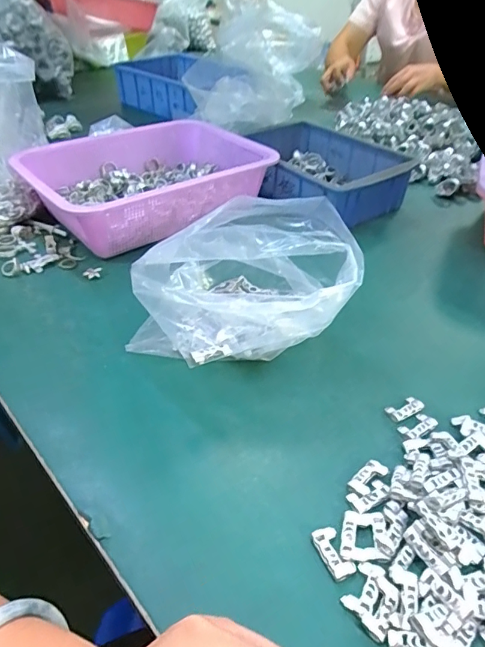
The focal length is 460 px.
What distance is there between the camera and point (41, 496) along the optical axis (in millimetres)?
1263

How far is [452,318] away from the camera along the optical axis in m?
0.48

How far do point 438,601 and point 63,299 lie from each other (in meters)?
0.41

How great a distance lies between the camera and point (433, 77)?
1.05 metres

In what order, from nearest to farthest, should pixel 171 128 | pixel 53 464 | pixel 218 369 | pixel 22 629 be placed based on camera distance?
pixel 22 629
pixel 53 464
pixel 218 369
pixel 171 128

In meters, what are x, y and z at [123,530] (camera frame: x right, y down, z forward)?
(-0.077, 0.134, 0.294)

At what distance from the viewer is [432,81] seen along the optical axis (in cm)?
104.9

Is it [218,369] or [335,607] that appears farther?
[218,369]

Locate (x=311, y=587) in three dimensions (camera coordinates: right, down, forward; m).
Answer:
(0.041, 0.156, 0.270)

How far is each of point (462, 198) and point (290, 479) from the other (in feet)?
1.87

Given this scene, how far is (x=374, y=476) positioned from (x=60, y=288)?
37.1 centimetres

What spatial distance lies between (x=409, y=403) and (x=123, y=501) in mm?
235

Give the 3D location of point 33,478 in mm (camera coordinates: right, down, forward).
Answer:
(-564, 420, 1236)

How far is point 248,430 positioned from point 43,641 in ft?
0.64

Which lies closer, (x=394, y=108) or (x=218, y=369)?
(x=218, y=369)

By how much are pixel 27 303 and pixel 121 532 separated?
284 millimetres

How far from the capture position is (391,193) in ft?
2.09

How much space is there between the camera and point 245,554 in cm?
28.6

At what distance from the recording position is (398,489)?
308mm

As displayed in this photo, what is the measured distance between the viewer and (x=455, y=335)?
0.46m

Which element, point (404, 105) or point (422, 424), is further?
point (404, 105)

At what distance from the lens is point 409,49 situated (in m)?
1.19

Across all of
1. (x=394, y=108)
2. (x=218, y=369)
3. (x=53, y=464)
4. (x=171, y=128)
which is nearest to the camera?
(x=53, y=464)
